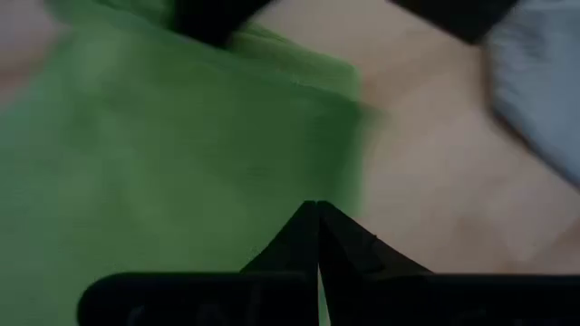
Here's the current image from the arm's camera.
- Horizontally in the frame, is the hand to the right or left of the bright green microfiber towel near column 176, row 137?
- right
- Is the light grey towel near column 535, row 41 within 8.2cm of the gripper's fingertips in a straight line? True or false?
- false
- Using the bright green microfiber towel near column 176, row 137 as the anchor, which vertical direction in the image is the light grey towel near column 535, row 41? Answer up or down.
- up
